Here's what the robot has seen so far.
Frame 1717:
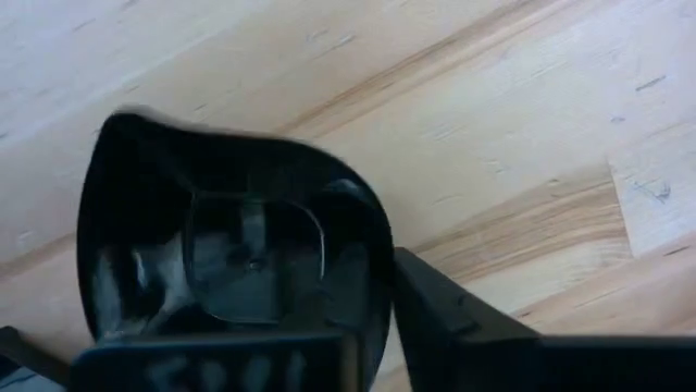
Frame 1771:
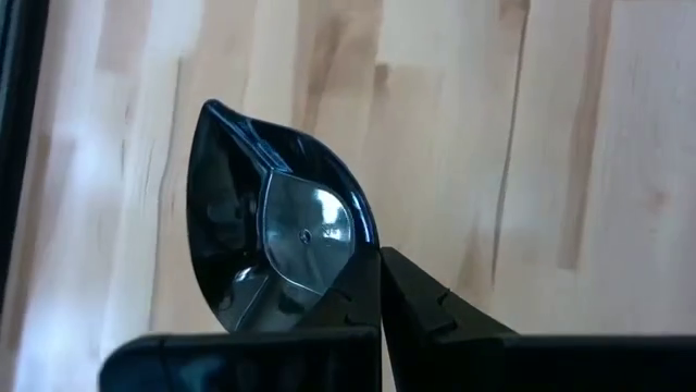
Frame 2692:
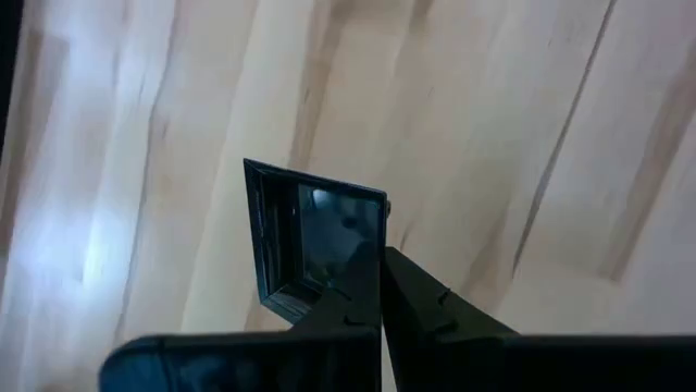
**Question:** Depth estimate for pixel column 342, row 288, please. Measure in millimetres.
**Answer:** around 76 millimetres

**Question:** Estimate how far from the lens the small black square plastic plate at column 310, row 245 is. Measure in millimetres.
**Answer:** around 126 millimetres

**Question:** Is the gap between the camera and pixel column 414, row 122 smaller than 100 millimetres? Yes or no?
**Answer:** no

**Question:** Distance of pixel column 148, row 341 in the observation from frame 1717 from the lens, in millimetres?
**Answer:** around 36 millimetres

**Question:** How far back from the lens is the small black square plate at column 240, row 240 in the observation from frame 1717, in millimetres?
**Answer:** around 108 millimetres

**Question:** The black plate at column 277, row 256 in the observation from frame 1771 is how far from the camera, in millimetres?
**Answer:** around 128 millimetres

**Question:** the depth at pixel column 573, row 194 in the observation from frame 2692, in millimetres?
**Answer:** around 164 millimetres

